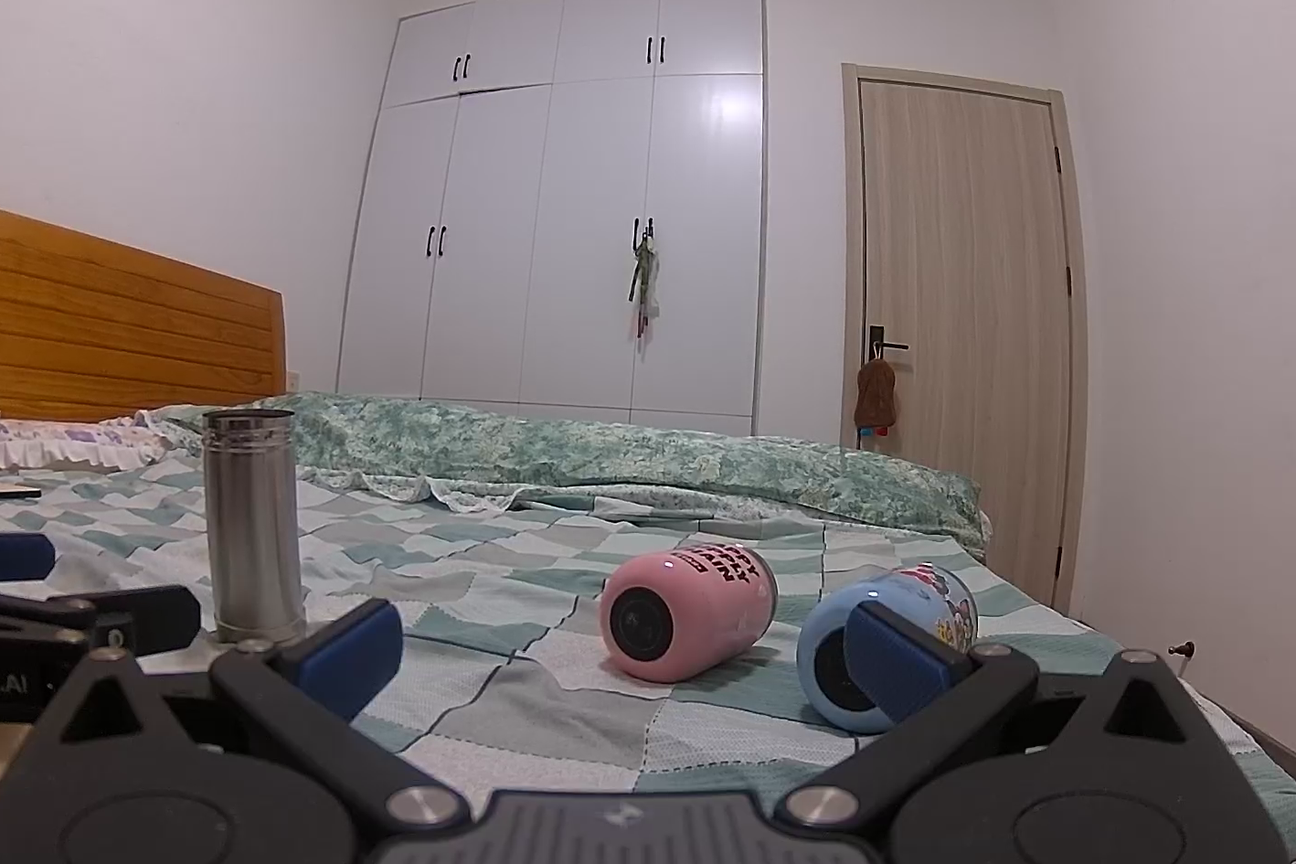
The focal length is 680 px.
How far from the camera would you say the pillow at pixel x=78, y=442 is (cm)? 103.4 centimetres
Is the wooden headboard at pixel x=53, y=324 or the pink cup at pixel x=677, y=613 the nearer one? the pink cup
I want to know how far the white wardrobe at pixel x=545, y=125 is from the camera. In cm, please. 255.5 centimetres
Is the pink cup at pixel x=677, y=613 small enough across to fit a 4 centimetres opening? no
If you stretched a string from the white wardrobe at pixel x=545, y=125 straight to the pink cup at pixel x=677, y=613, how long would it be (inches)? 102.8 inches
